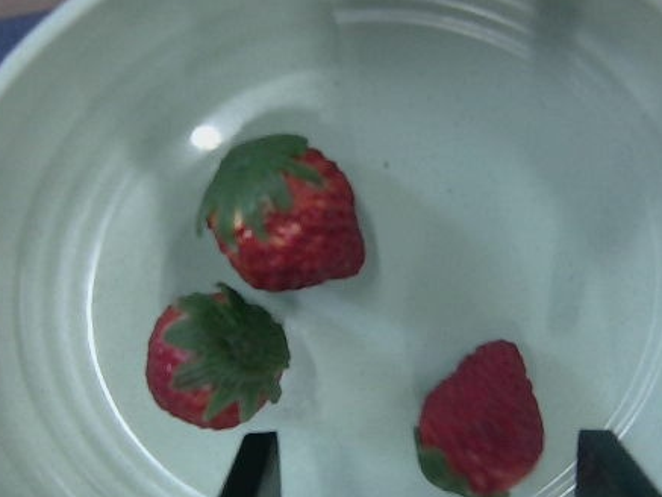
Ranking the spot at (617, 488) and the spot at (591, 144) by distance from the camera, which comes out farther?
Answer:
The spot at (591, 144).
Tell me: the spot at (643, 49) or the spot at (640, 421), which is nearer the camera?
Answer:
The spot at (643, 49).
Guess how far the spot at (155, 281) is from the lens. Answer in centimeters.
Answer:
~16.5 centimeters.
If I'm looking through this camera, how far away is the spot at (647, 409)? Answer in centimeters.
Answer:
~18.4 centimeters.
